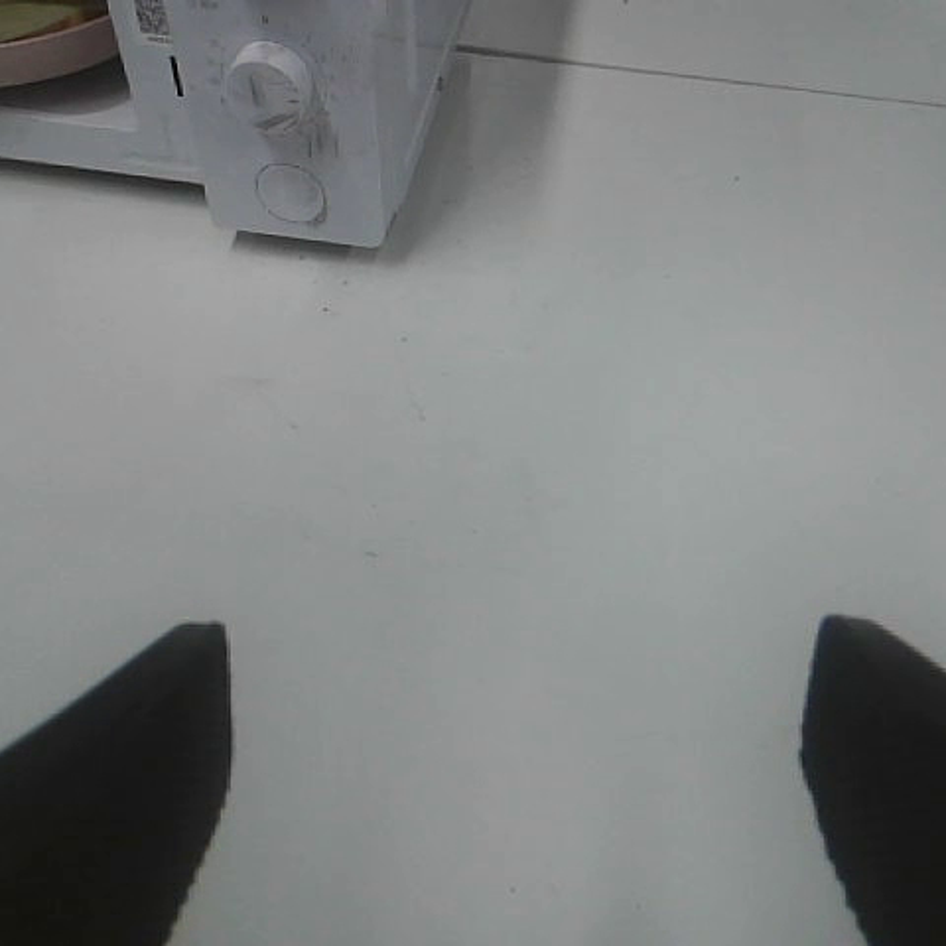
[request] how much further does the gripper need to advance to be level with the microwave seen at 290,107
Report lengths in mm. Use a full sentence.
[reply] The forward offset of the microwave seen at 290,107 from the gripper's fingertips along the tool axis is 374 mm.
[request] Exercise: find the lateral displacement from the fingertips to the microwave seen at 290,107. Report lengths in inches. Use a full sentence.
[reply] The off-center distance of the microwave seen at 290,107 from the gripper centerline is 3.8 in left.
